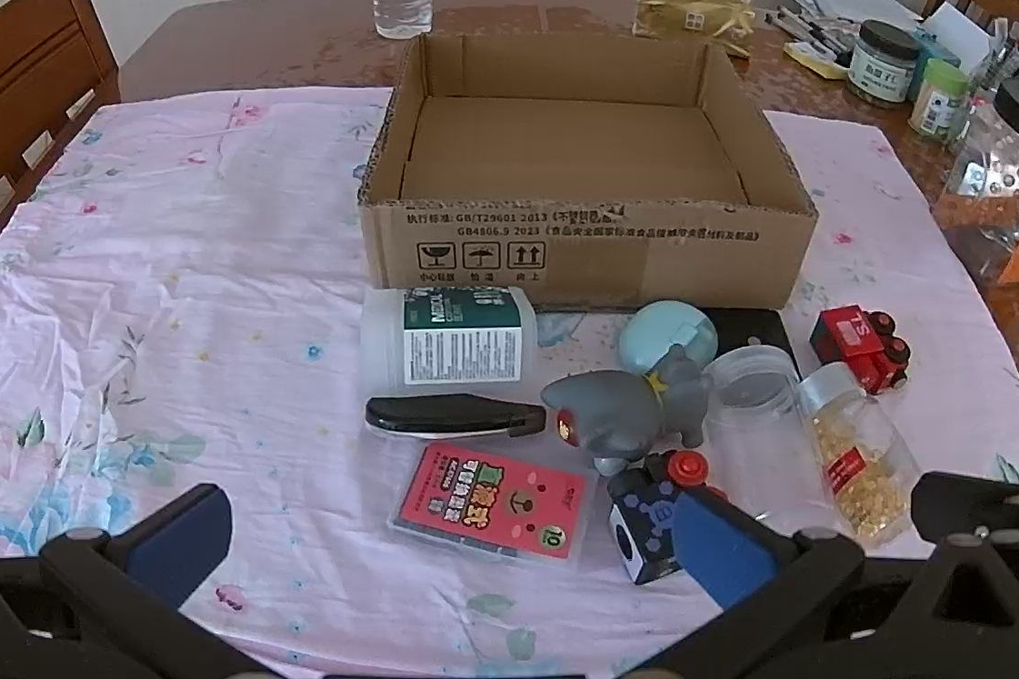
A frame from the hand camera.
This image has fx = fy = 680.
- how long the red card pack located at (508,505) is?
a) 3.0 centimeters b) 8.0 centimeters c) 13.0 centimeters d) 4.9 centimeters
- b
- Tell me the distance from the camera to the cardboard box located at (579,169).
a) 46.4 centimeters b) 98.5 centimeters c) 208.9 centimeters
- a
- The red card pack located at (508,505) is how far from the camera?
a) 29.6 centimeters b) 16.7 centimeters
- a
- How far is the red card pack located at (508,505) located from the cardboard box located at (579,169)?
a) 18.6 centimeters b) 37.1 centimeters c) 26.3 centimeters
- c
